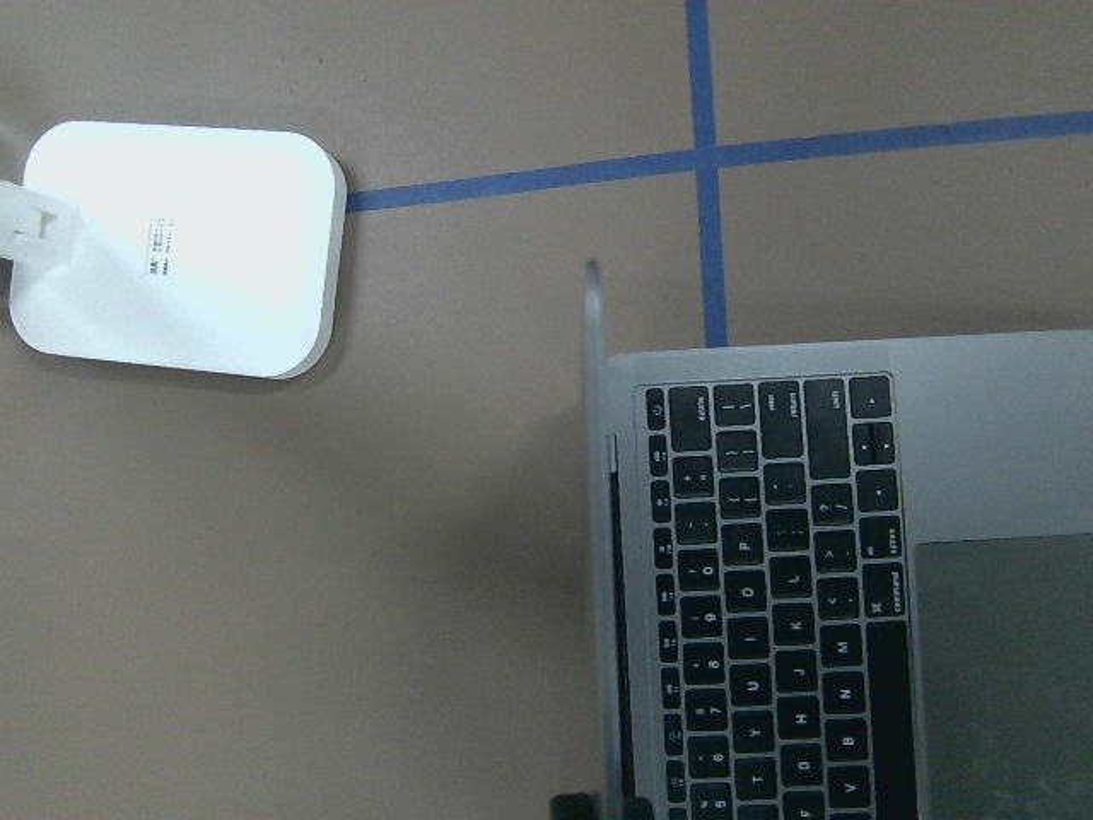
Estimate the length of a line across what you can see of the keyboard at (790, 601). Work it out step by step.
True size ≈ 10.4 cm
Edge pixels: (657, 610), (906, 594)
Size in pixels = sqrt((906 - 657)^2 + (610 - 594)^2) = 250 px
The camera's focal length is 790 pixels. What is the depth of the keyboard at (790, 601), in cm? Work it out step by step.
Distance = focal length * true size / size in pixels = 790 * 10.4 / 250 = 32.9 cm
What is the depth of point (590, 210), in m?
0.369
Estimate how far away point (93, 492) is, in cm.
40.8
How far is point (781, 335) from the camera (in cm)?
35.2
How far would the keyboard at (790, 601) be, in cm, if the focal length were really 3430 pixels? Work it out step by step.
Distance = focal length * true size / size in pixels = 3430 * 10.4 / 250 = 142.7 cm
